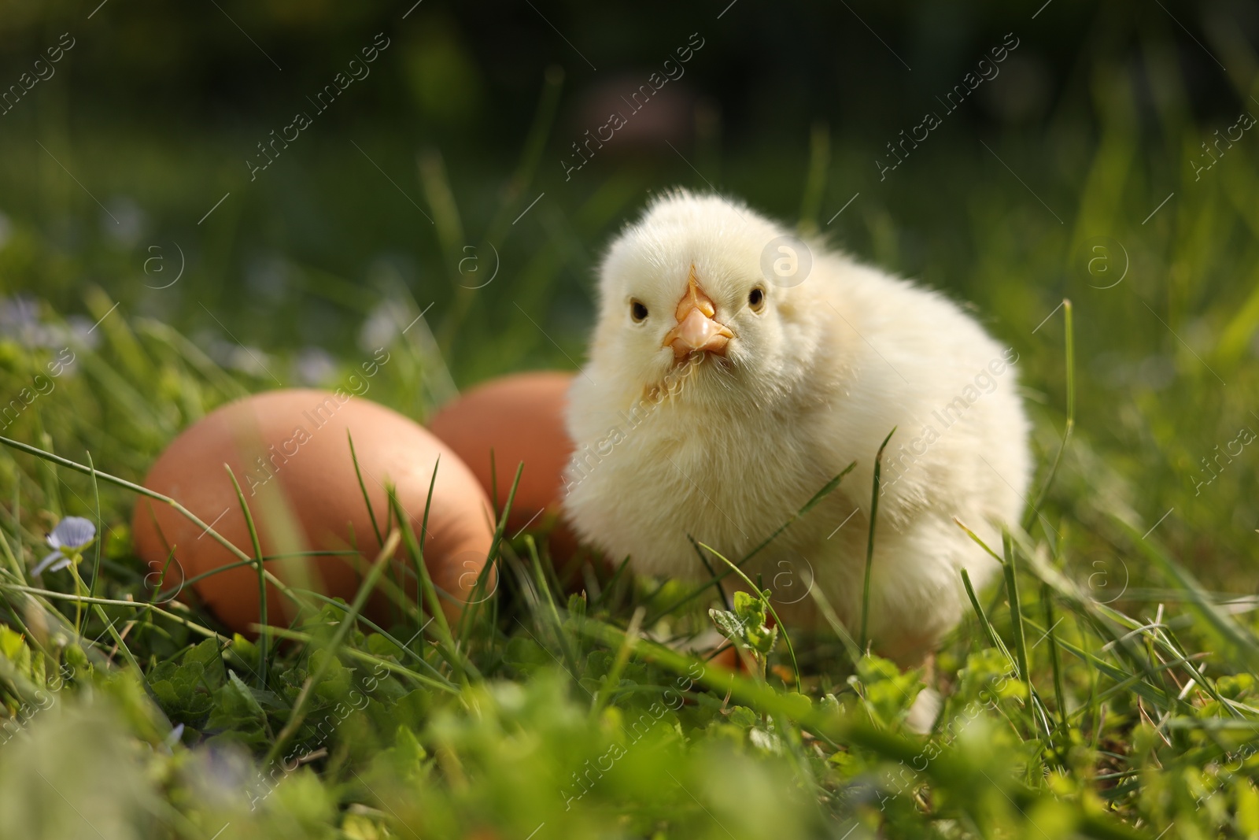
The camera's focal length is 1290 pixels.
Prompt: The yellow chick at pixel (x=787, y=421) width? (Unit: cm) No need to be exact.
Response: 6 cm

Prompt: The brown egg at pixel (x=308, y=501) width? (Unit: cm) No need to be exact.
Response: 4 cm

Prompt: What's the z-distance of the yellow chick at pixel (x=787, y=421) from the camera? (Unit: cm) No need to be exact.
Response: 20 cm

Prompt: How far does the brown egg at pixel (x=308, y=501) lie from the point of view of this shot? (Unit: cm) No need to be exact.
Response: 20 cm

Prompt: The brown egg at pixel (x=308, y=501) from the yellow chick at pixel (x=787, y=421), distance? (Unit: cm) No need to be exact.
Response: 7 cm

